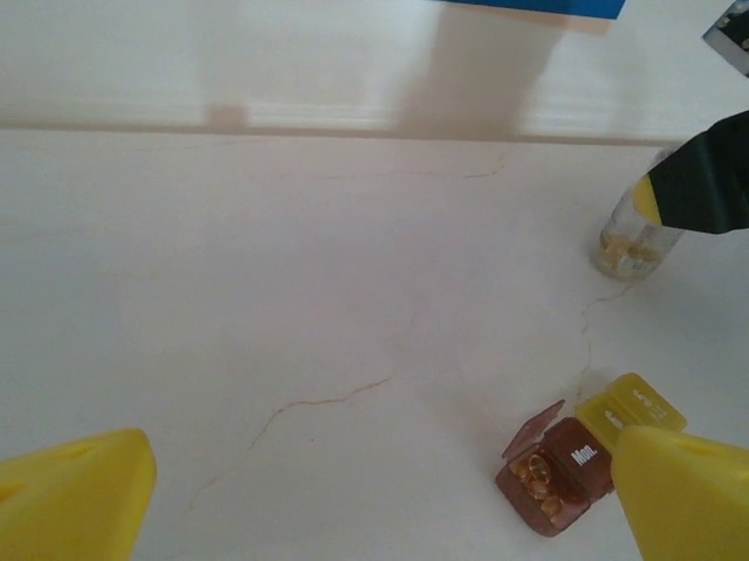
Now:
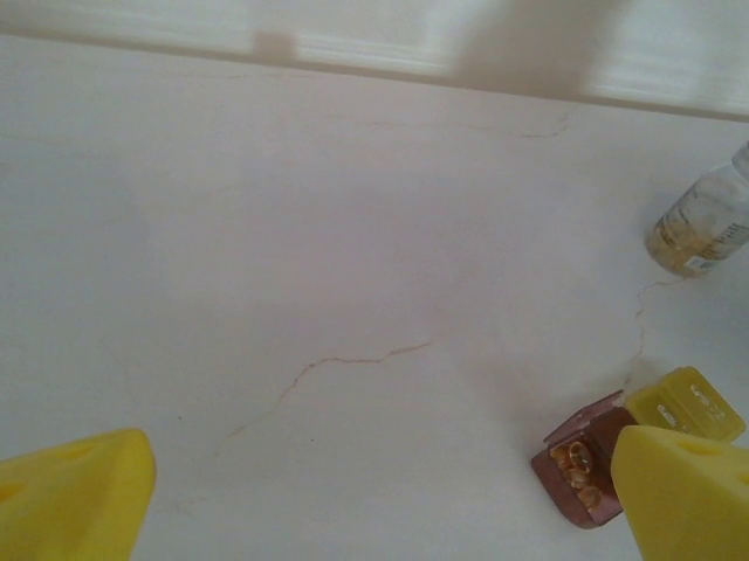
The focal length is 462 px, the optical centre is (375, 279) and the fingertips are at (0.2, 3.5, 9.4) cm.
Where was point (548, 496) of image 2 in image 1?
[514, 511]
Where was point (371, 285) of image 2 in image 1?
[332, 328]
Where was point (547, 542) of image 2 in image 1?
[517, 556]
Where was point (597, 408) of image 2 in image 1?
[543, 420]
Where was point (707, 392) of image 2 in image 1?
[649, 394]
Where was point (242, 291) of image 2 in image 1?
[210, 346]
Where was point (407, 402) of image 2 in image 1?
[374, 436]
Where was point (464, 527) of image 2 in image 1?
[437, 550]
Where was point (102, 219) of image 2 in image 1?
[70, 291]
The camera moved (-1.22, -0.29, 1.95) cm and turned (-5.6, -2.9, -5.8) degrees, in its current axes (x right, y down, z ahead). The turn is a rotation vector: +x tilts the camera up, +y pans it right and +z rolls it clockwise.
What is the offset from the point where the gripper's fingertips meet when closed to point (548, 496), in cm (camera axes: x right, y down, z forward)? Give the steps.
Match in image 1: (514, 511)
Lens distortion: small
Without the rotation = (514, 511) rotated by (5.6, 2.9, 5.8) degrees = (512, 473)
Disparity in x = 512 − 548 = -36 px
Pixels from centre = 512 − 375 = 137 px
Depth = (focal length × move right − pixels from centre × move ahead) / disparity = (462 × (-1.22) − 137 × 1.95) / (-36) = (-563.64 − 267.15) / (-36) = -830.79 / (-36) = 23.1 cm
Right of the camera ≈ 8.7 cm
Down from the camera ≈ 11.0 cm
Offset = (right, down, depth) − fingertips = (8.7, 11.0, 23.1) − (0.2, 3.5, 9.4) = (8.5, 7.5, 13.7) cm
Is that point where the fingertips would close? no
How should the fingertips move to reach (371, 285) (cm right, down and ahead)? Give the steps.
Match in image 1: (332, 328)
Lens distortion: small
Without the rotation = (332, 328) rotated by (5.6, 2.9, 5.8) degrees = (353, 279)
Disparity in x = 353 − 371 = -18 px
Pixels from centre = 353 − 375 = -22 px
Depth = (focal length × move right − pixels from centre × move ahead) / disparity = (462 × (-1.22) − (-22) × 1.95) / (-18) = (-563.64 − (-42.9)) / (-18) = -520.74 / (-18) = 28.9 cm
Right of the camera = (x − centre x) × depth / focal length = (371 − 375) × 28.9 / 462 = -0.3 cm
Down from the camera = (y − centre y) × depth / focal length = (285 − 279) × 28.9 / 462 = 0.4 cm
Offset = (right, down, depth) − fingertips = (-0.3, 0.4, 28.9) − (0.2, 3.5, 9.4) = (-0.5, -3.1, 19.5) cm
Is that point where the fingertips would close? no
